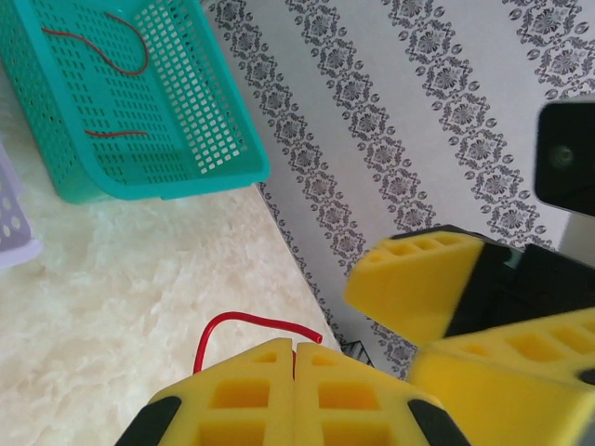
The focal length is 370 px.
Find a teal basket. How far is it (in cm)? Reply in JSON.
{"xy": [201, 146], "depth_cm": 51.2}
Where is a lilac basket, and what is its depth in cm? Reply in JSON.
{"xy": [19, 246], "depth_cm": 23.5}
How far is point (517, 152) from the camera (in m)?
0.535
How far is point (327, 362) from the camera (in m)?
0.079
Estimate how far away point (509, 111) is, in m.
0.526
